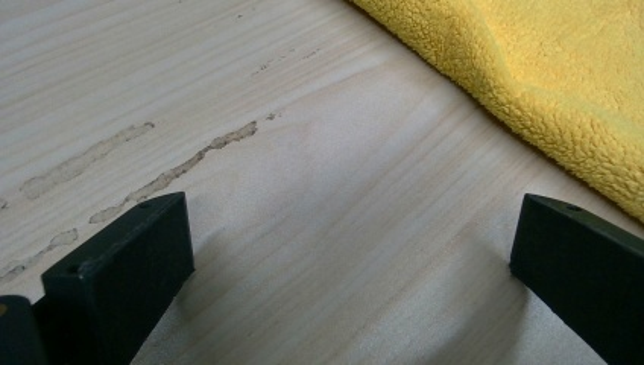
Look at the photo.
Of the point at (389, 40) and the point at (234, 339), nearest the camera position is the point at (234, 339).
The depth of the point at (277, 248) is 4 in.
A string stretched from the point at (530, 87) to the point at (234, 339) would measure 5 in.
Looking through the camera, the point at (530, 87) is about 5 in away.
The vector from the point at (295, 225) to the point at (17, 224) has a length of 3 in.
Judging by eye, the point at (295, 225) is 4 in from the camera.
The point at (277, 248) and the point at (389, 40) sit about 4 in from each other.
Looking through the camera, the point at (307, 262) is about 4 in away.
